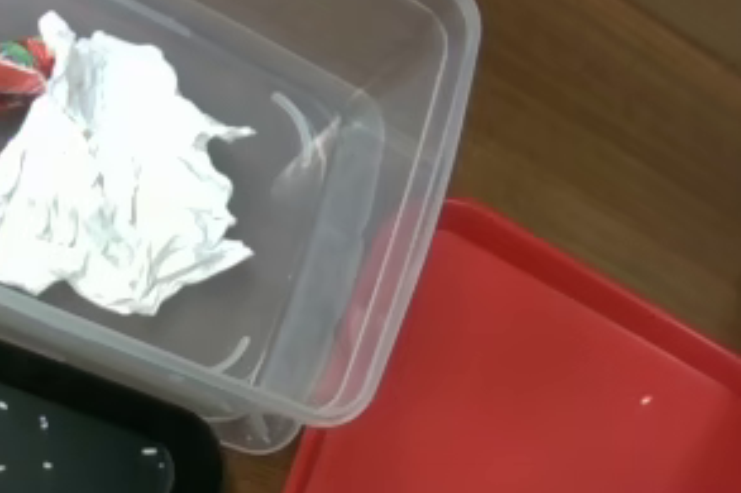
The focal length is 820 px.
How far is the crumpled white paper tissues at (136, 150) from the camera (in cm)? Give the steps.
Actual size ~ 11.4 cm
Opposite edges: (89, 301), (165, 60)
Size in the image = sqrt((165 - 89)**2 + (301 - 60)**2) = 253 px
Distance from the camera = focal length * actual size / size in the image = 820 * 11.4 / 253 = 36.9 cm
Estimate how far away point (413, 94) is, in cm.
33.8
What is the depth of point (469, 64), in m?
0.32
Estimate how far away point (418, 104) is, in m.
0.33
